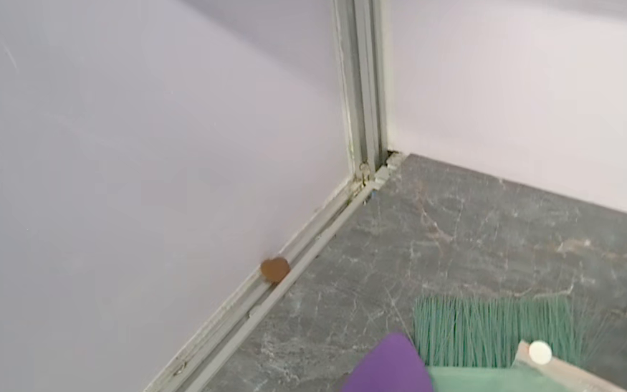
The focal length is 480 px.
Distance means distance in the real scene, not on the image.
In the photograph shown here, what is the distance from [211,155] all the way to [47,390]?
18.2cm

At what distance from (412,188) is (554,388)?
25.0 centimetres

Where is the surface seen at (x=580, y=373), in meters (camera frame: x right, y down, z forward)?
(0.176, 0.111, 0.282)

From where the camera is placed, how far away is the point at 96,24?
0.33m

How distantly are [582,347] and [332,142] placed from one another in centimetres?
33.1

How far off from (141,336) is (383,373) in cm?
18.4

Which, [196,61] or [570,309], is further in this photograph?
[196,61]

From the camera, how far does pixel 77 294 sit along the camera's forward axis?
35.2cm

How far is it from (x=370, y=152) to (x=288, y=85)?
5.55 inches

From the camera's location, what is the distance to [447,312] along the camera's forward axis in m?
0.36

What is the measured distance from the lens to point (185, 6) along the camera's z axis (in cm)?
38.0

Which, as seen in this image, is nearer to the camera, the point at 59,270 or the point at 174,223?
the point at 59,270

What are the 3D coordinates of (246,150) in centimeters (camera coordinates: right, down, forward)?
(-5.1, -3.5, 45.0)

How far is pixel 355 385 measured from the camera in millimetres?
321

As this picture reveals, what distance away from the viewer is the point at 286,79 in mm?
477

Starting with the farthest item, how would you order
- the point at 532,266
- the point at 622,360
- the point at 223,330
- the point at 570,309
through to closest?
the point at 223,330 > the point at 532,266 > the point at 570,309 > the point at 622,360

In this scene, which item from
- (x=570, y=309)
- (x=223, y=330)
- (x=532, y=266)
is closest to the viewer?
(x=570, y=309)

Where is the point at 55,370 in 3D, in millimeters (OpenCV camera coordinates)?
(-154, 104, 348)

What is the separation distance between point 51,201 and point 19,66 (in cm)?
7.0

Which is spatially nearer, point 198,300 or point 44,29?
point 44,29

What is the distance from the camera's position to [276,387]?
0.34 m

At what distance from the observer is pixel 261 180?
0.47 metres

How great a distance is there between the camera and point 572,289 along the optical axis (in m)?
0.36
